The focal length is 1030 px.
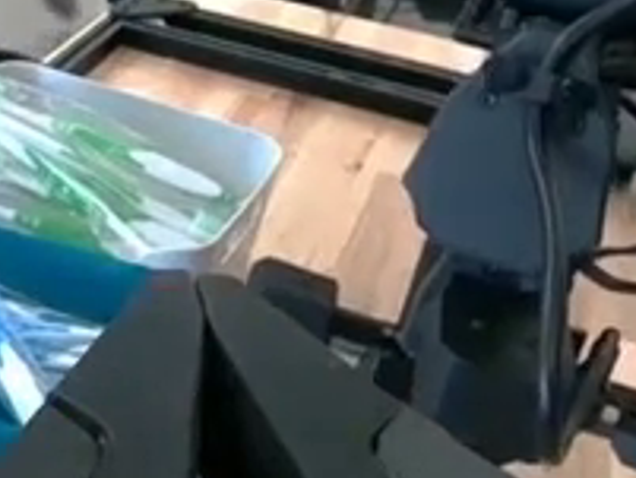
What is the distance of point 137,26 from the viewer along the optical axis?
2.846ft

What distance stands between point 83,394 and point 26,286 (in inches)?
17.76

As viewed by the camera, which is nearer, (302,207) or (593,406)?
(593,406)

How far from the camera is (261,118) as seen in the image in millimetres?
803

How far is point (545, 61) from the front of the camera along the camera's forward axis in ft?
1.17

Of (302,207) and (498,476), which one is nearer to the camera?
(498,476)

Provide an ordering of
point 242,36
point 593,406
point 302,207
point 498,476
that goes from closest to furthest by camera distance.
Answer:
point 498,476 < point 593,406 < point 302,207 < point 242,36

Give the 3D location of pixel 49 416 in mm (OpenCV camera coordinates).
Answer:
(-19, 13, 72)

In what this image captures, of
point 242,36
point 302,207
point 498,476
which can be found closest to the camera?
point 498,476

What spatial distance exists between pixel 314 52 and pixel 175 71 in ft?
0.41

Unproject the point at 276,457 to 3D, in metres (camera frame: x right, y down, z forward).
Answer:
(-0.003, 0.015, 0.074)

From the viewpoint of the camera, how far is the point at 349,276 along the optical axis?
0.65 m

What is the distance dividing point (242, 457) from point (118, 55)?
0.80 metres

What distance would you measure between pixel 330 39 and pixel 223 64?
10.6cm

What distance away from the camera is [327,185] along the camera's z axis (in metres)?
0.74

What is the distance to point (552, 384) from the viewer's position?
38.0cm

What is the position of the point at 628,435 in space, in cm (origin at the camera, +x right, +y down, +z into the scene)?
(11.6, 7.5, 43.7)

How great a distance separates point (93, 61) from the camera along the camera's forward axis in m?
0.81

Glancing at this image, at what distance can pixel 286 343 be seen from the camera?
88mm

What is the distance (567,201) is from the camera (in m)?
0.36

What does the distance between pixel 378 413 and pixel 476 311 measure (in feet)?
1.07

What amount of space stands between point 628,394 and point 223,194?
261 millimetres
